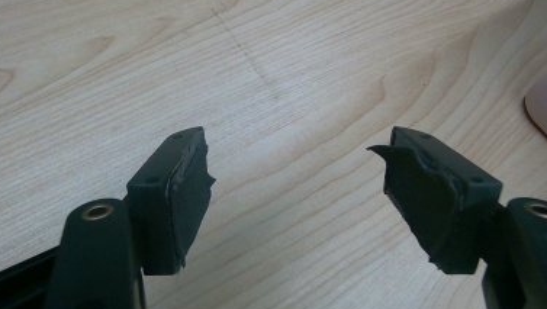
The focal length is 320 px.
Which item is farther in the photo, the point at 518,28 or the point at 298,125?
the point at 518,28

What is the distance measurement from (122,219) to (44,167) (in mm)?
103

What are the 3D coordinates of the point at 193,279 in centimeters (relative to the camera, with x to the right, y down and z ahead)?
(-3.5, 5.4, 13.6)

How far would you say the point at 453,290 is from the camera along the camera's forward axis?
0.155 metres

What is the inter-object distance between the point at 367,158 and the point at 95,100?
147mm

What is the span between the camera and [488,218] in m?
0.073

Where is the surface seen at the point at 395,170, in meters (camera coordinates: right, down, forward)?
(0.039, 0.005, 0.101)

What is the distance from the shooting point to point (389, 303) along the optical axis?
0.482ft

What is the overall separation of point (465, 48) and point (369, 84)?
0.090m

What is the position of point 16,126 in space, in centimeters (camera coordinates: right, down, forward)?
(-12.1, -1.3, 14.7)

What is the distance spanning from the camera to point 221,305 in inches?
5.28

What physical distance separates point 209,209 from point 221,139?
3.7 cm

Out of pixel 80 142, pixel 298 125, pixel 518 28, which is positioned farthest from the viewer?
pixel 518 28

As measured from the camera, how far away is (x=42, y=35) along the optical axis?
0.168 meters

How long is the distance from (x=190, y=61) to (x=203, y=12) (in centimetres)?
3.9

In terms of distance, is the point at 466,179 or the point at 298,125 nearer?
the point at 466,179

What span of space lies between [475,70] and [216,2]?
0.598 ft

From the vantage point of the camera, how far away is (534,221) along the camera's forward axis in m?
0.063

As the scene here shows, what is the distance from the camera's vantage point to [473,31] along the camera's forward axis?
0.771 ft

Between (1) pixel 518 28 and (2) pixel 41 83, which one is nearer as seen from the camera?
(2) pixel 41 83

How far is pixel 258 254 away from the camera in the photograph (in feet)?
0.476

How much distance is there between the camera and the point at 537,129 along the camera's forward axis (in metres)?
0.208

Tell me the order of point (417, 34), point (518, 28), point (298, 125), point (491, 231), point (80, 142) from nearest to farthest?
point (491, 231) < point (80, 142) < point (298, 125) < point (417, 34) < point (518, 28)
